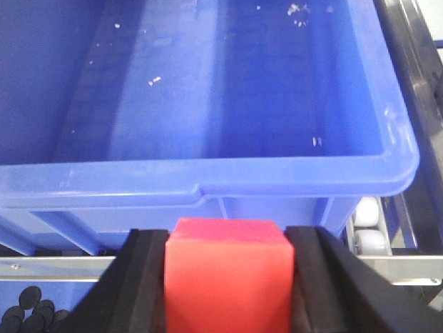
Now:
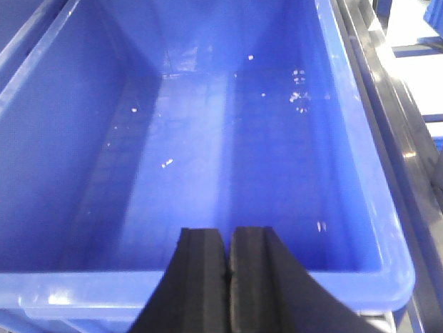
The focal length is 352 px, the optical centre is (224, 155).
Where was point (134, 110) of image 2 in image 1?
[117, 25]
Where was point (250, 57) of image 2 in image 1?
out of view
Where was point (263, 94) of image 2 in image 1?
[258, 7]
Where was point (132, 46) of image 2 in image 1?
out of view
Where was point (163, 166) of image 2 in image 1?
[150, 83]
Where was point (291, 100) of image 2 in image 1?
[289, 13]
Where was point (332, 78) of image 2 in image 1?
out of view
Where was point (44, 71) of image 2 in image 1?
out of view
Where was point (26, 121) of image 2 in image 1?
out of view
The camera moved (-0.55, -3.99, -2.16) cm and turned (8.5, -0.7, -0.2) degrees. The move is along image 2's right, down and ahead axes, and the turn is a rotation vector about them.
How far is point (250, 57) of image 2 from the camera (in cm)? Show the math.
In image 1: out of view, so can't triangulate
Depth ≈ 62.1 cm
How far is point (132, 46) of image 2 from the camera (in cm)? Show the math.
In image 1: out of view, so can't triangulate
Depth ≈ 61.3 cm
